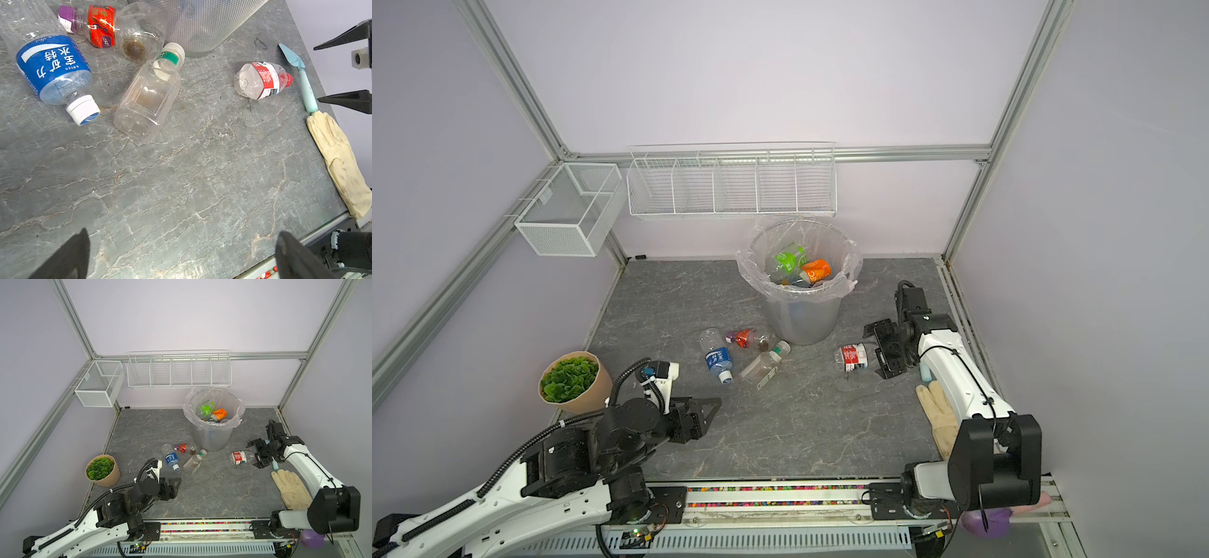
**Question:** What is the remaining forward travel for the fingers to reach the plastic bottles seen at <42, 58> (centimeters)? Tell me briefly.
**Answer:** About 17.4 centimetres.

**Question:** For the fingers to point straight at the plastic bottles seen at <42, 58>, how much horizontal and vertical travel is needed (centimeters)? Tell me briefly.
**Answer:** 13.8 centimetres to the left and 4.0 centimetres up, then it's aligned.

